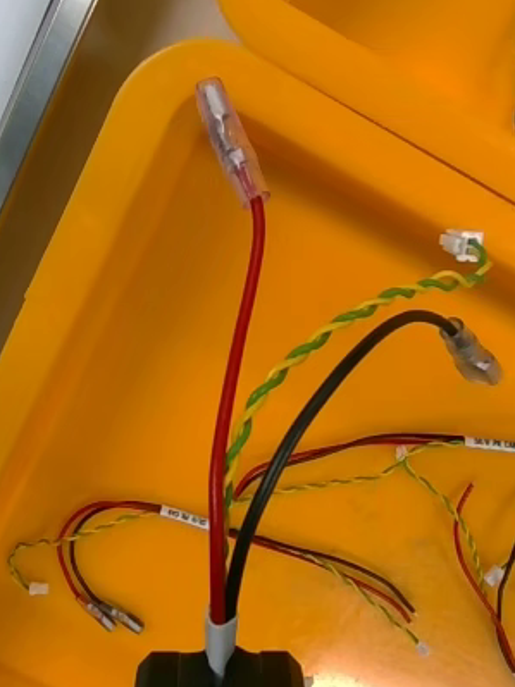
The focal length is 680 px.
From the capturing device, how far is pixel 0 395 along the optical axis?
0.211m

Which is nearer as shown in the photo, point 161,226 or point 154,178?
point 154,178

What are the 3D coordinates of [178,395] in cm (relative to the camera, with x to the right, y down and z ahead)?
(-3.3, 2.1, 27.9)

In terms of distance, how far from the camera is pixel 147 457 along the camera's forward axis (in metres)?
0.286

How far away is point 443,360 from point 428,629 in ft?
0.414

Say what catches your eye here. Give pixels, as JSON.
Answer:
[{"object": "yellow bin", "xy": [81, 360]}]

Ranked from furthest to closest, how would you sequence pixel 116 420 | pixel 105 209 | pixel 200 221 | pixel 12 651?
1. pixel 12 651
2. pixel 116 420
3. pixel 200 221
4. pixel 105 209

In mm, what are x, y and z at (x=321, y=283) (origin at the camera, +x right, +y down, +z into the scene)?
(24, -23, 267)

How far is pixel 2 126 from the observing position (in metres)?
0.248

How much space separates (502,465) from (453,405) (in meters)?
0.035

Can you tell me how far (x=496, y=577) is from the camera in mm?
297

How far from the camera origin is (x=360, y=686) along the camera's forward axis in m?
0.317

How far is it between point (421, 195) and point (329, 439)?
12.1 centimetres

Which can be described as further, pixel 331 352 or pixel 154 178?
pixel 331 352

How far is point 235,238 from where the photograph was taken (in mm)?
263

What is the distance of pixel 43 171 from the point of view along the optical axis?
0.259 m

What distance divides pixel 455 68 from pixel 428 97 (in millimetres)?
70

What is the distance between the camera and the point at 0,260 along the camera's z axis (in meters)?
0.268
